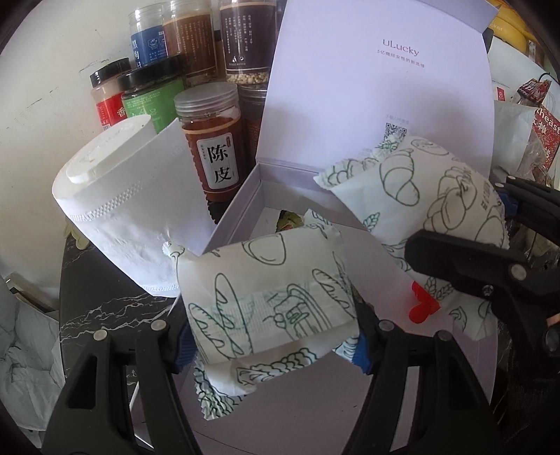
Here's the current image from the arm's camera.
As the crow flies, the spot at [241, 217] to the dark marbled bench at pixel [105, 312] is 16.8cm.
Relative to the camera, the dark marbled bench at pixel [105, 312] sits at a depth of 15.0cm.
The depth of the paper roll at pixel [119, 207] is 8.4cm.
The z-distance from the camera to the white box at pixel [245, 207] is 17.1cm.
Measured point to point, the white box at pixel [245, 207] and the paper roll at pixel [119, 207] are 10.1cm apart.
